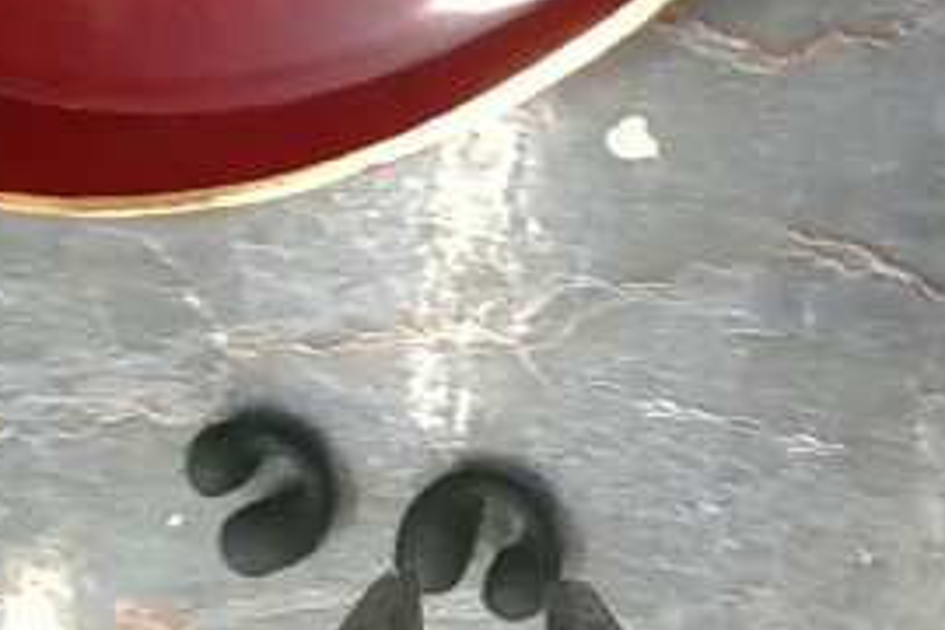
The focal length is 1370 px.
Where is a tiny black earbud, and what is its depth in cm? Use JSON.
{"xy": [271, 449], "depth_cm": 22.7}
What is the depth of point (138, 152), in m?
0.203
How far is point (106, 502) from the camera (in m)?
0.251
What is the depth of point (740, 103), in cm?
18.7
